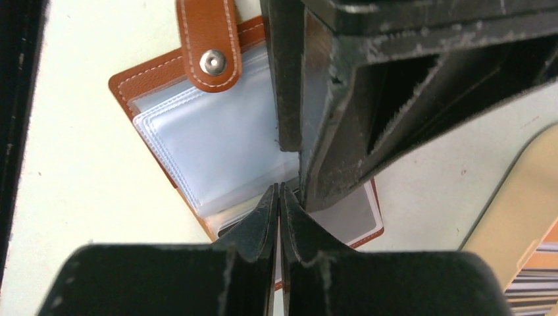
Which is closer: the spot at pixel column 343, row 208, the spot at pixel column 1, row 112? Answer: The spot at pixel column 1, row 112
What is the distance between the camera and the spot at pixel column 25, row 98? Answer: 11.4 cm
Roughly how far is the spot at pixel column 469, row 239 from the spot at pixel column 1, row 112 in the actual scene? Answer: 30.3 cm
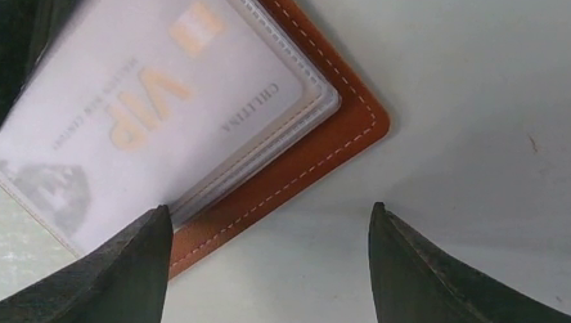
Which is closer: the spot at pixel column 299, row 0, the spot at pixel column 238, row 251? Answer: The spot at pixel column 299, row 0
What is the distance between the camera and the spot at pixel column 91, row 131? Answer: 14.2 cm
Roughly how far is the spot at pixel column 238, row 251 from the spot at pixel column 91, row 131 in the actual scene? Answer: 5.5 cm
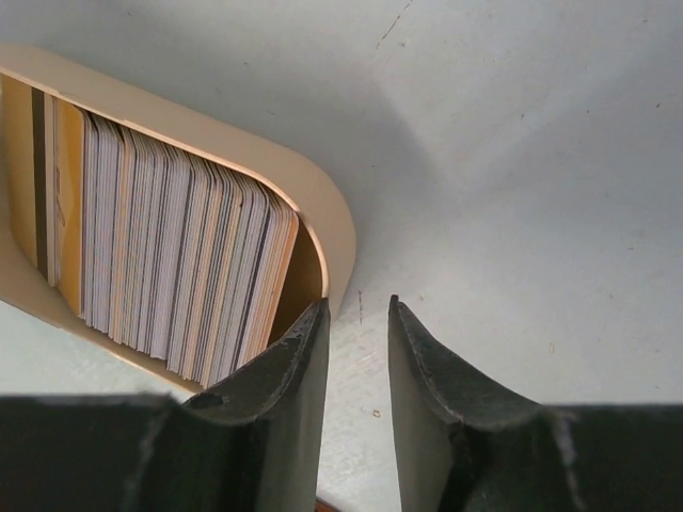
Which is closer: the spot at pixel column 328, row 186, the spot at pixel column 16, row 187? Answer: The spot at pixel column 328, row 186
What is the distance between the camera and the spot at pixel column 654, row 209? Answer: 14.9 cm
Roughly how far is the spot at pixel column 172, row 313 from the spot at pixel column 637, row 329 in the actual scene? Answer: 17.4 cm
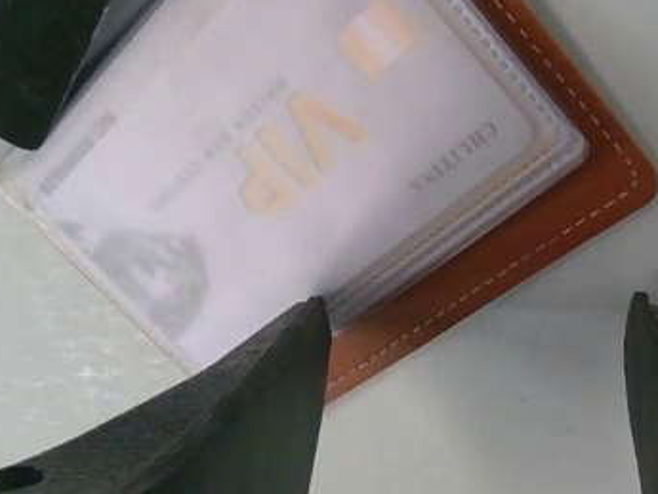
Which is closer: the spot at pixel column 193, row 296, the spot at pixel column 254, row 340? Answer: The spot at pixel column 254, row 340
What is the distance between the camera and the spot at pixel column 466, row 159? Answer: 12.8 cm
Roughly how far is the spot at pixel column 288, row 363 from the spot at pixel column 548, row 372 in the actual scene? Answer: 5.7 cm
